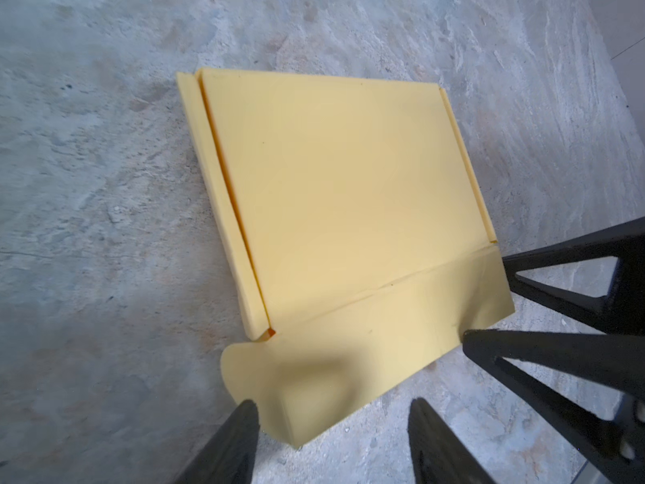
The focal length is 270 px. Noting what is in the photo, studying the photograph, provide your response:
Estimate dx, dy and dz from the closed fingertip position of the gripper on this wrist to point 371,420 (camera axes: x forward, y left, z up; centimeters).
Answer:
(6.0, -2.6, -4.1)

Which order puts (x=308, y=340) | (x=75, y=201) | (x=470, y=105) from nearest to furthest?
(x=308, y=340) < (x=75, y=201) < (x=470, y=105)

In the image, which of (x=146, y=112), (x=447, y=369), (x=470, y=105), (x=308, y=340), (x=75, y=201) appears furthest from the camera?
(x=470, y=105)

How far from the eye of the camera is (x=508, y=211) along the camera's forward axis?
0.819 ft

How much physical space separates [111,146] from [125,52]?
50mm

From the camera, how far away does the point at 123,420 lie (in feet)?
0.37

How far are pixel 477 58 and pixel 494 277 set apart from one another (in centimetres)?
24.1

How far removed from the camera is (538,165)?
28.9cm

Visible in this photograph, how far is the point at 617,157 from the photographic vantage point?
378mm

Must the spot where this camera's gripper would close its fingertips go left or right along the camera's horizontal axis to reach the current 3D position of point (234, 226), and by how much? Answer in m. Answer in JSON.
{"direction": "left", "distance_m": 0.036}

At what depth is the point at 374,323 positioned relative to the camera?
0.363ft

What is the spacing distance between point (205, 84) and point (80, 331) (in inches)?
4.22

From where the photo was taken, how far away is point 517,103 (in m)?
0.30

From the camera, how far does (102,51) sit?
0.14 m

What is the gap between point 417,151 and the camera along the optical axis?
14.4cm

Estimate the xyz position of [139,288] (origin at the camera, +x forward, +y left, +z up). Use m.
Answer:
(0.126, 0.083, -0.020)

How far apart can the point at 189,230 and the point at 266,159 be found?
57 millimetres

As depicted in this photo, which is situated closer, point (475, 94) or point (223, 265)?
point (223, 265)

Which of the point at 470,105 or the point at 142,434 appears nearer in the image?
the point at 142,434

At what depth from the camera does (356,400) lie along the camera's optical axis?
100 mm

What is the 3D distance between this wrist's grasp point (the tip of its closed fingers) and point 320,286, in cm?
4.2

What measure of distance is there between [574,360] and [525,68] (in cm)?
35.3

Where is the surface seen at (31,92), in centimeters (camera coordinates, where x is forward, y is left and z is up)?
(12.9, 12.9, 6.2)

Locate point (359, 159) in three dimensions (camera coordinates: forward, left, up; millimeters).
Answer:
(127, -17, 35)

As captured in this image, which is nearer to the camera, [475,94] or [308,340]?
[308,340]

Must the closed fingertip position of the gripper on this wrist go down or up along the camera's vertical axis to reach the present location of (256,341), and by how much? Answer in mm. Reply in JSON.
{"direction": "up", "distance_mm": 23}

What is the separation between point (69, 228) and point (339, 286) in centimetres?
11.9
